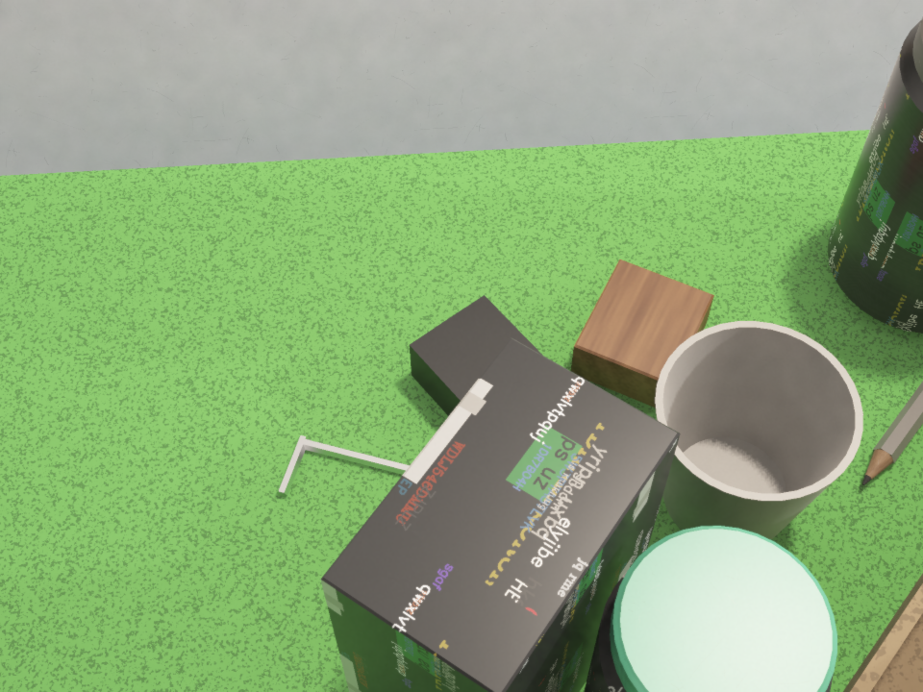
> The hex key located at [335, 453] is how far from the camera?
about 58.1 centimeters
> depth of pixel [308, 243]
about 64.8 centimeters
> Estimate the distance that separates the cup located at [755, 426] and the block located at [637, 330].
about 6.7 centimeters
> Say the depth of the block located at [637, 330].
about 59.0 centimeters
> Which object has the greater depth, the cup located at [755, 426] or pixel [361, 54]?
pixel [361, 54]
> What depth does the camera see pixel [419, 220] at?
about 65.5 centimeters
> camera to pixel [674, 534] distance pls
about 41.5 centimeters
